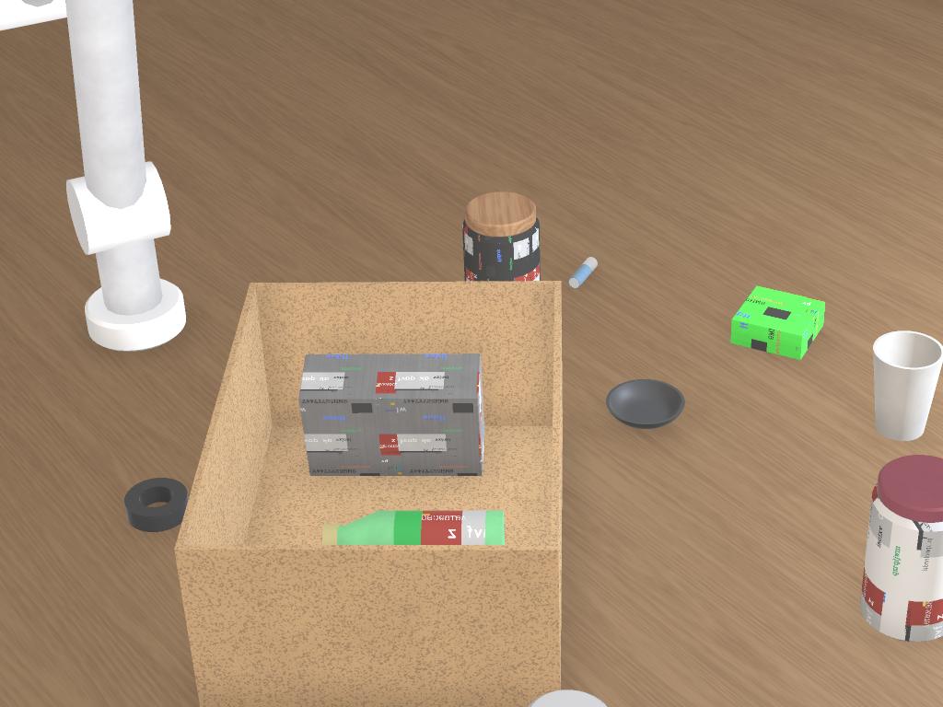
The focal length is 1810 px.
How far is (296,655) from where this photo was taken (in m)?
1.473

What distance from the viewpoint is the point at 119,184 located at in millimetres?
1860

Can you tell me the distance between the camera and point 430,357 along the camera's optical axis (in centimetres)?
172.6

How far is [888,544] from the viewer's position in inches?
58.89

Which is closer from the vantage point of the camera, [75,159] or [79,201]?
[79,201]

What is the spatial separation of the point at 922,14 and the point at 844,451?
1093 mm

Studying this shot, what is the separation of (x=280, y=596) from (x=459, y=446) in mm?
338

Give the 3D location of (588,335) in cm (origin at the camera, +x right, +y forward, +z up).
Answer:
(12.7, 196.0, 1.9)

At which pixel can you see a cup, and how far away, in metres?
(904, 382), 1.734 metres

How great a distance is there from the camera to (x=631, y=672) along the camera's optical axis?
1.526 m

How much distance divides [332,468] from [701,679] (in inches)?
17.18

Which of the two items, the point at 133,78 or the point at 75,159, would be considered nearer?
the point at 133,78

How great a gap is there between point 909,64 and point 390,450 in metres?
1.137

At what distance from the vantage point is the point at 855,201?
2.186 m

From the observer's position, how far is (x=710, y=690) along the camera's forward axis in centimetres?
150.4

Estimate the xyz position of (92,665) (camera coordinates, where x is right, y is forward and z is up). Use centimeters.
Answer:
(-32.6, 155.7, -26.8)

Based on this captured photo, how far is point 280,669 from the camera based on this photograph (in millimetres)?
1482

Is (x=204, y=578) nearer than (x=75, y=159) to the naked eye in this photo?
Yes
